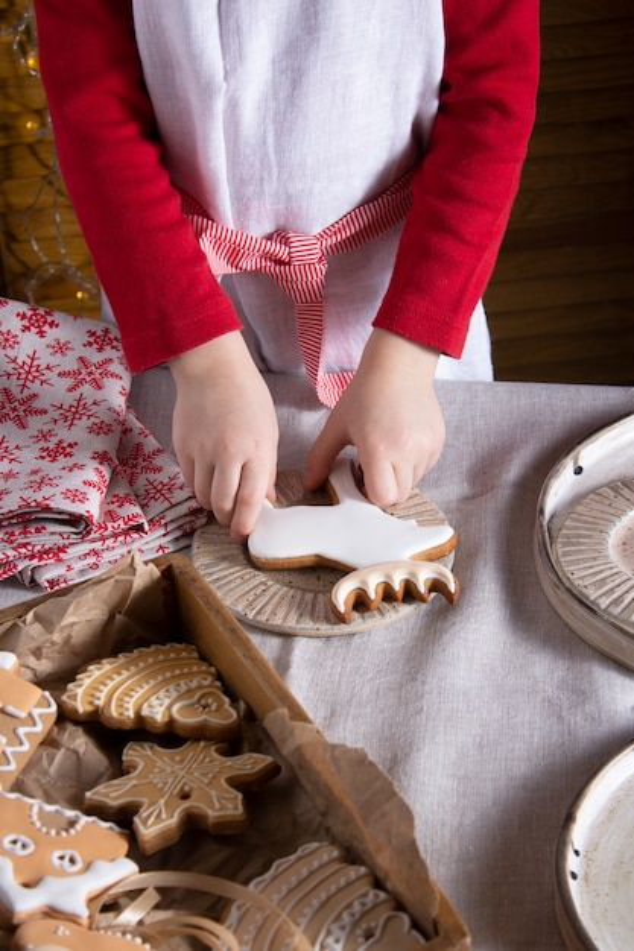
A gripper closing on the reindeer-shaped cookie at (356,546) needs an opening of about 11 cm.
The overall length of the star-shaped cookie at (181,790) works out to 9 cm.
Looking at the star-shaped cookie at (181,790) and the reindeer-shaped cookie at (356,546), the one further back is the reindeer-shaped cookie.
